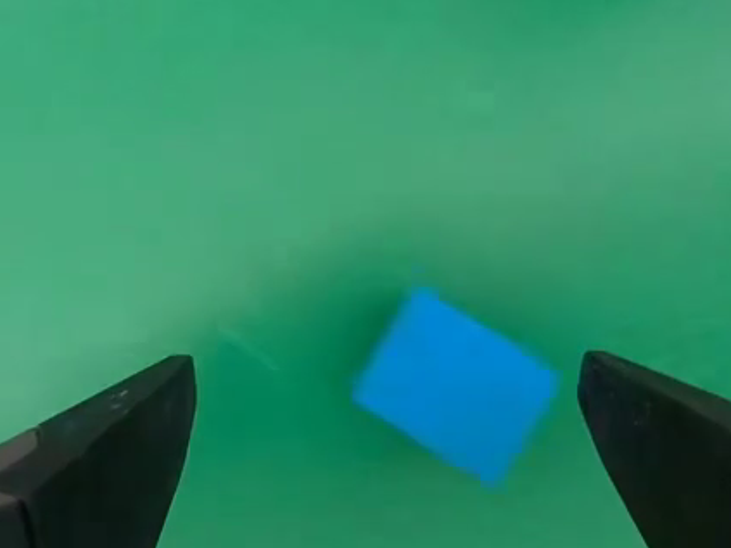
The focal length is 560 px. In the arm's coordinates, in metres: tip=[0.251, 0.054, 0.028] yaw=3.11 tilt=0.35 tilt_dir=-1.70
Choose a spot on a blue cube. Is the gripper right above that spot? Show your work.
Blue cube: pixel (455, 384)
Going straight down, the gripper lands at: (384, 383)
Offset right in the picture: about 0.013 m
Offset up in the picture: about -0.001 m
Picture right, in the arm's axes = (cos(yaw), sin(yaw)) = (cos(3.11), sin(3.11)) = (-1.000, 0.032)
Picture up, in the arm's axes = (-sin(yaw), cos(yaw)) = (-0.032, -1.000)
Move = offset right * picture right + offset up * picture up = 0.013 * (-1.000, 0.032) + (-0.001) * (-0.032, -1.000) = (-0.013, 0.001) m
Target = tip + move = (0.251, 0.054) + (-0.013, 0.001) = (0.238, 0.055) m
Length of the move = sqrt((-0.013)^2 + 0.001^2) = 0.013 m
Lined up (within 0.02 m)? 0.013 < 0.02, so yes
